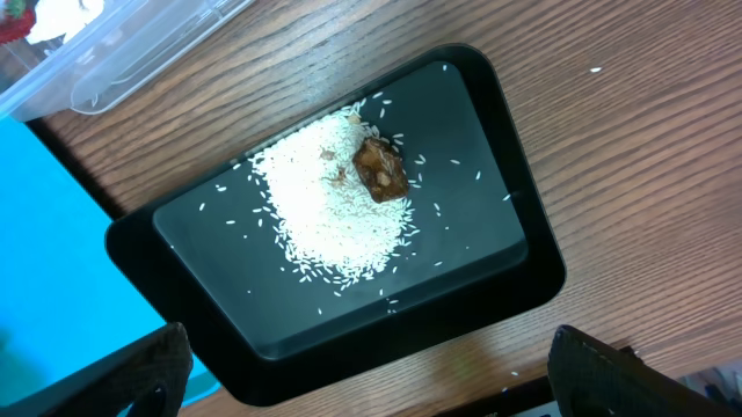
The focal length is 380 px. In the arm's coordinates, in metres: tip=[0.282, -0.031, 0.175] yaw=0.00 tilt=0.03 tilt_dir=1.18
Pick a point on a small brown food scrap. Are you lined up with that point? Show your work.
Small brown food scrap: at (377, 161)
Where the gripper would land: (366, 163)
Gap right in the image ≈ 0.007 m
Gap up in the image ≈ 0.001 m
Image right, in the arm's axes = (cos(yaw), sin(yaw)) = (cos(0.00), sin(0.00)) = (1.000, 0.000)
Image up, in the arm's axes = (-sin(yaw), cos(yaw)) = (0.000, 1.000)
Move = gap right * image right + gap up * image up = 0.007 * (1.000, 0.000) + 0.001 * (0.000, 1.000) = (0.007, 0.001) m
Target = tip + move = (0.282, -0.031) + (0.007, 0.001) = (0.289, -0.030) m
Length of the move = sqrt(0.007^2 + 0.001^2) = 0.007 m
Lined up (within 0.02 m)? 0.007 < 0.02, so yes
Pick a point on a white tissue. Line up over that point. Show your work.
White tissue: at (58, 22)
Where the gripper would land: (366, 163)
Gap right in the image ≈ -0.178 m
Gap up in the image ≈ 0.083 m
Image right, in the arm's axes = (cos(yaw), sin(yaw)) = (cos(0.00), sin(0.00)) = (1.000, 0.000)
Image up, in the arm's axes = (-sin(yaw), cos(yaw)) = (0.000, 1.000)
Move = gap right * image right + gap up * image up = -0.178 * (1.000, 0.000) + 0.083 * (0.000, 1.000) = (-0.178, 0.083) m
Target = tip + move = (0.282, -0.031) + (-0.178, 0.083) = (0.104, 0.052) m
Length of the move = sqrt((-0.178)^2 + 0.083^2) = 0.196 m
Lined up before the move (within 0.02 m)? 0.196 >= 0.02, so no
